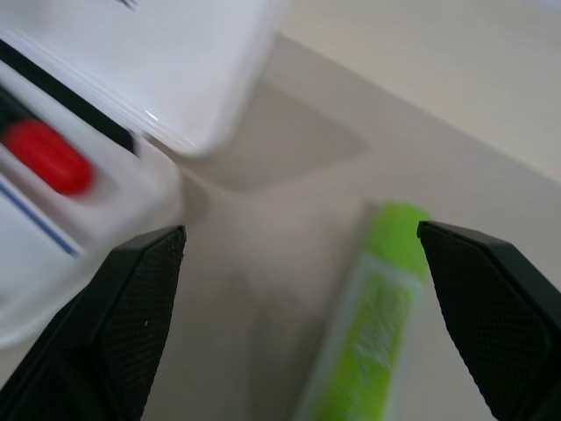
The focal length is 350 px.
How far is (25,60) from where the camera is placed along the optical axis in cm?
16.7

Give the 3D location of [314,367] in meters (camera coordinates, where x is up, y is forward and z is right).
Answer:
(-0.054, 0.118, 0.013)

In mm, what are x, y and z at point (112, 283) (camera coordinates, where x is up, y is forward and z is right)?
(-14, 65, -31)

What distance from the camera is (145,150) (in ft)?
0.509

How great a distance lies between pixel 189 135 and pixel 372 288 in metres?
0.097

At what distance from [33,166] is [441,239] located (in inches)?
6.15

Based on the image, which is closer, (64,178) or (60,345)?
(60,345)

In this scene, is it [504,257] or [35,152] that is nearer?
[504,257]

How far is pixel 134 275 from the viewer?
0.068 m

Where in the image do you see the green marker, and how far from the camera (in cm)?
[372,320], 13.1 cm

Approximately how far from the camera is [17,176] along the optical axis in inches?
5.70

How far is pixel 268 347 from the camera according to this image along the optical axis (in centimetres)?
11.8

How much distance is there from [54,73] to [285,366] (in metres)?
0.164

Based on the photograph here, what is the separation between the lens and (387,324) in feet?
0.428

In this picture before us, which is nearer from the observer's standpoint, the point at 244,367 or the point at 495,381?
the point at 495,381

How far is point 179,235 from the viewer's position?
0.320ft

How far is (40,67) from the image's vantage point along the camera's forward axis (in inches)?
6.46

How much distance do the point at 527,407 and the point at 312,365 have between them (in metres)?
0.069
